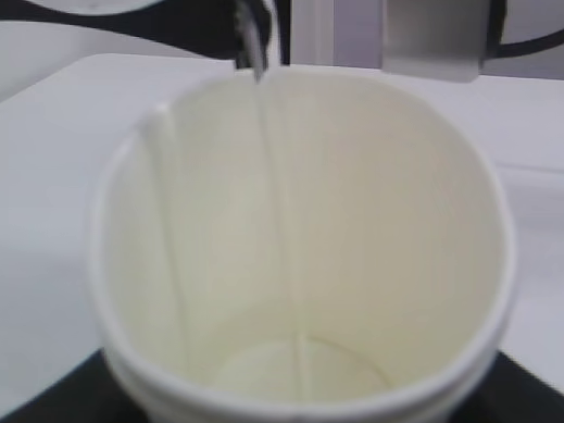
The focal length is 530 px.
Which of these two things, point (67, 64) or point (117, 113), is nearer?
point (117, 113)

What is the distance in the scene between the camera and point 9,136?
17.39 inches

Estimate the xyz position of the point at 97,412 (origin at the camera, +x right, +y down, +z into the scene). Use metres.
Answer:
(-0.025, 0.027, 0.075)

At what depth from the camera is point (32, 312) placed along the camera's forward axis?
27.1cm

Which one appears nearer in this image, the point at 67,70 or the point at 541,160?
the point at 541,160

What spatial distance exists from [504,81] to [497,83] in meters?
0.011

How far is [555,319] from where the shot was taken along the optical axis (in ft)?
0.837

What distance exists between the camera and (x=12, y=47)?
0.508 meters

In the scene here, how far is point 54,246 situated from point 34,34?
31.2cm

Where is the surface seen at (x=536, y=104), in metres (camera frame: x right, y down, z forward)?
(0.217, -0.091, 0.454)

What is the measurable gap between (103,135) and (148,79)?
12.7cm

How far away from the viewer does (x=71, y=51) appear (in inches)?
23.07

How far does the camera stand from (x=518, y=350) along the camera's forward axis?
0.790 ft

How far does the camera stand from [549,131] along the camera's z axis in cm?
41.3

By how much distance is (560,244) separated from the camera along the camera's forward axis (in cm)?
30.1

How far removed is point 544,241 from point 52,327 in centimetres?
26.4

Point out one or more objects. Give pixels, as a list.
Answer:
- cup [298,273]

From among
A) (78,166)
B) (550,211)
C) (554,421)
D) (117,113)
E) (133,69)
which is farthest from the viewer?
(133,69)
